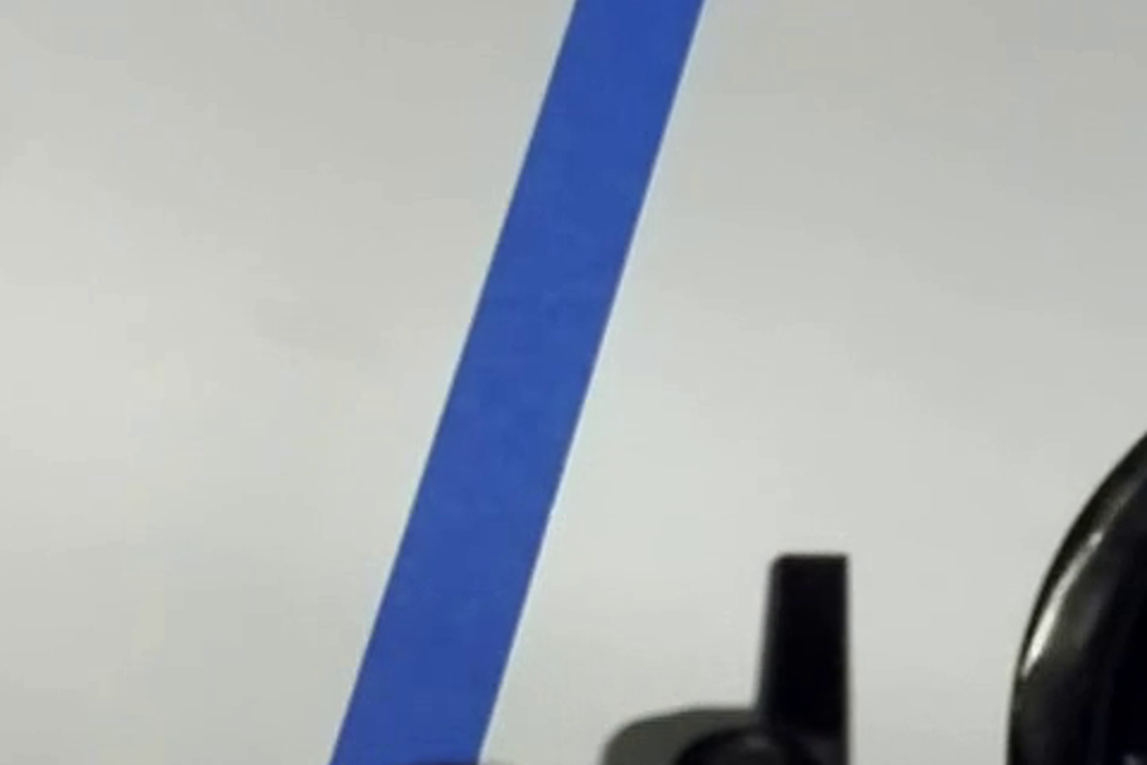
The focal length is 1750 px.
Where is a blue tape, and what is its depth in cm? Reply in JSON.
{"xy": [555, 273], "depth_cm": 30.8}
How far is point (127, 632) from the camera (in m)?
0.293
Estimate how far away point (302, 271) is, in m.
0.313
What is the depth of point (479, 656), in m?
0.286
